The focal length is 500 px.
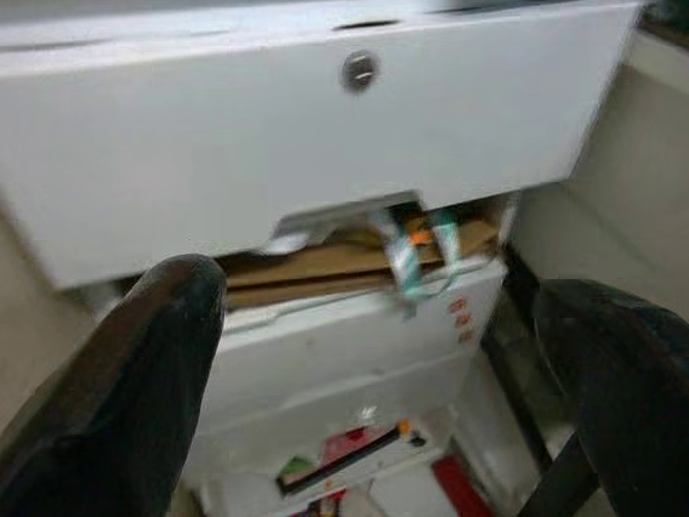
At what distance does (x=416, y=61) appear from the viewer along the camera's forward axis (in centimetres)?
29.5

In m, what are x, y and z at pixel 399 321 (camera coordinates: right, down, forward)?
(0.058, 0.066, 0.512)

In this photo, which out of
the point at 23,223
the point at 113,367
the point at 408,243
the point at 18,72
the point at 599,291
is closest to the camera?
the point at 113,367

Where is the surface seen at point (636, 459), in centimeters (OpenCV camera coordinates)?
(4.2, 2.9, 7.0)

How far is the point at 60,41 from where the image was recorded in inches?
9.70

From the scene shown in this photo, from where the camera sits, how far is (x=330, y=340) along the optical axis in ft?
1.613

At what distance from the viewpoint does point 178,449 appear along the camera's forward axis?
7.8 cm

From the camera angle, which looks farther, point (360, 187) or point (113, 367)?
point (360, 187)

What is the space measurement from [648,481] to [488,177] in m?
0.340

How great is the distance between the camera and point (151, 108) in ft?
0.856

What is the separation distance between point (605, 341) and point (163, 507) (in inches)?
2.89

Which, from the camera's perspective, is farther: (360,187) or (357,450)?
(357,450)

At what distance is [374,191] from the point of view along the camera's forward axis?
35.4cm

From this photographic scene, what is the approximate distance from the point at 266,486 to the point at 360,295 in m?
0.450

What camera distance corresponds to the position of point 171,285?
0.268 feet

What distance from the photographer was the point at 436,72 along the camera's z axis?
11.99 inches

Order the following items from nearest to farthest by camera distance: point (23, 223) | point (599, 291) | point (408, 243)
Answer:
point (599, 291)
point (23, 223)
point (408, 243)

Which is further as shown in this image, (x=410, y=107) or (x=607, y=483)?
(x=410, y=107)

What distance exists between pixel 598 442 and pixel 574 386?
10mm

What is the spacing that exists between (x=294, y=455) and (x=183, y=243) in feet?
1.536

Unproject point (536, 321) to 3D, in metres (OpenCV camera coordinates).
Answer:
(0.040, 0.013, 0.102)

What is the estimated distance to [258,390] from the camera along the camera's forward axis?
20.20 inches

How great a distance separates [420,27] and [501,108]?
95 millimetres
